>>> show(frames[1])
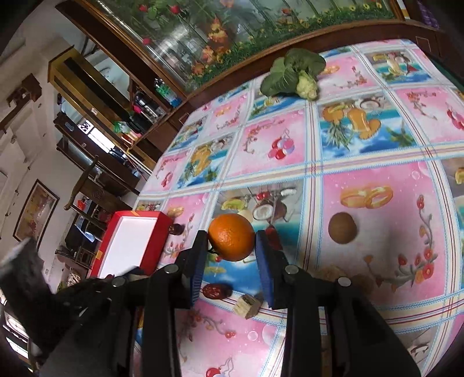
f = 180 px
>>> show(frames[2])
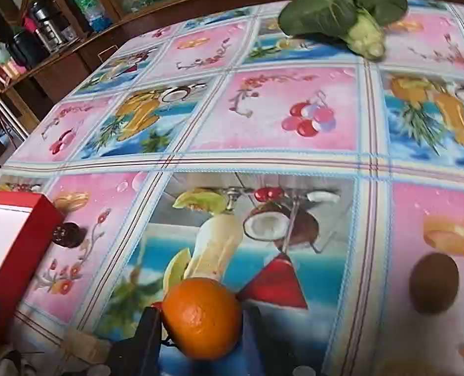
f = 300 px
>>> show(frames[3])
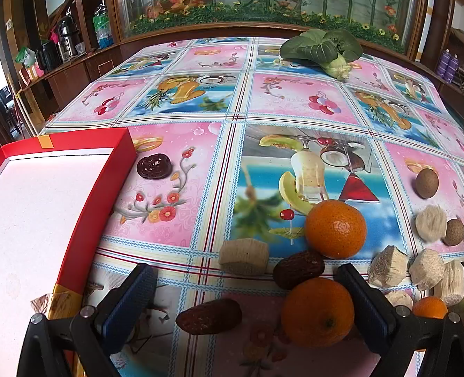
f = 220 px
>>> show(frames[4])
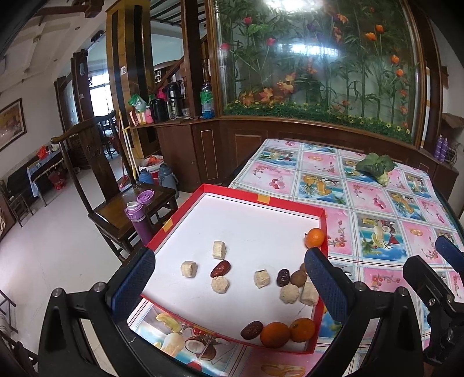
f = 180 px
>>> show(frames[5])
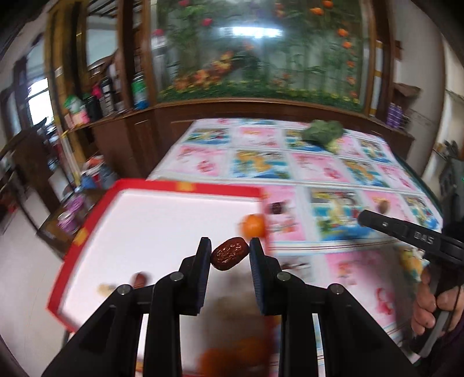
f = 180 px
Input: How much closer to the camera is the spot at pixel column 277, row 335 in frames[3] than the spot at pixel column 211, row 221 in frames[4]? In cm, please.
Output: 24
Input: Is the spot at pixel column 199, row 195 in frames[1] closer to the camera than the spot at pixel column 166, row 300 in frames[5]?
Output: no
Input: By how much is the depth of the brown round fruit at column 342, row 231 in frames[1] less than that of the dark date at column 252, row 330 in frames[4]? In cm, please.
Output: 5
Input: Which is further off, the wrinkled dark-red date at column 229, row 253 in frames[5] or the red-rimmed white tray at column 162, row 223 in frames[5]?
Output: red-rimmed white tray
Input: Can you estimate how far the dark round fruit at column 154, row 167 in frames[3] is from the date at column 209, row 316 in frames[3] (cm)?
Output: 11
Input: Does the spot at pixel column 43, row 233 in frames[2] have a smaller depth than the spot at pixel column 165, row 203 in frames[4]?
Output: yes
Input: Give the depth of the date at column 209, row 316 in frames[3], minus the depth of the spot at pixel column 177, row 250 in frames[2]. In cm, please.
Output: -9
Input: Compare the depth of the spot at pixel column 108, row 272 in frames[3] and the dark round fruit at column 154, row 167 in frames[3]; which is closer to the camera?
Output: spot at pixel column 108, row 272 in frames[3]
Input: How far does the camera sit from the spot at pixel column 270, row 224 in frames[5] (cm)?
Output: 26
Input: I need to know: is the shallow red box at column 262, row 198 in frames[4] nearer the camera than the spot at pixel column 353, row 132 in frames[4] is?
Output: yes
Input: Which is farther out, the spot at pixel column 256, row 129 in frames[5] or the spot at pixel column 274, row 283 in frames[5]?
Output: spot at pixel column 256, row 129 in frames[5]
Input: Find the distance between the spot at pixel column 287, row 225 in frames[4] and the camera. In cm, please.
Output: 32
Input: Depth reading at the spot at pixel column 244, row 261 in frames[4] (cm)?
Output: 26
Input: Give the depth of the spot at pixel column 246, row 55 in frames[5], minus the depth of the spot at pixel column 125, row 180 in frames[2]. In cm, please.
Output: 76
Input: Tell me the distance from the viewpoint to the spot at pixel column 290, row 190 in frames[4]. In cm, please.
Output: 42
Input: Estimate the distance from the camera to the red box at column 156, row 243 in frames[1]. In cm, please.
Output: 26
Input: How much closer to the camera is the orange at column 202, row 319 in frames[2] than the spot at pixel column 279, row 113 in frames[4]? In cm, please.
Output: 114
